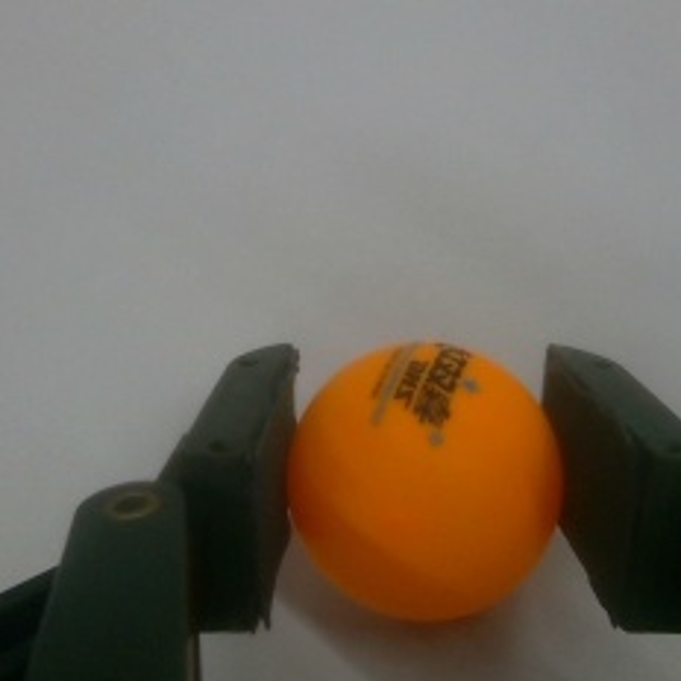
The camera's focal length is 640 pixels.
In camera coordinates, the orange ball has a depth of 6.8 centimetres.
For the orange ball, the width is 3.3 centimetres.
